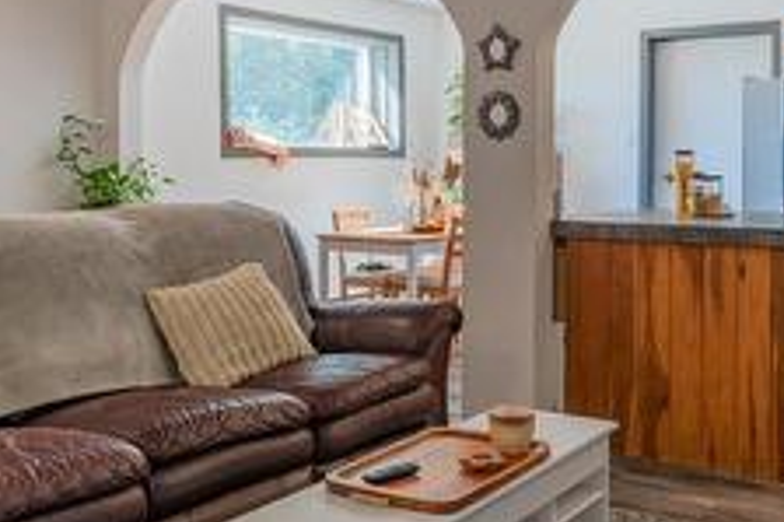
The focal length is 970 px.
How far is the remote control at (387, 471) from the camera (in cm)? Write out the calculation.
Edge pixels: (361, 480), (420, 465)
Real size across the line of sight: about 13.4 cm
Apparent size = sqrt((420 - 361)^2 + (480 - 465)^2) = 61 px
Depth = focal length * real size / apparent size = 970 * 13.4 / 61 = 213.1 cm
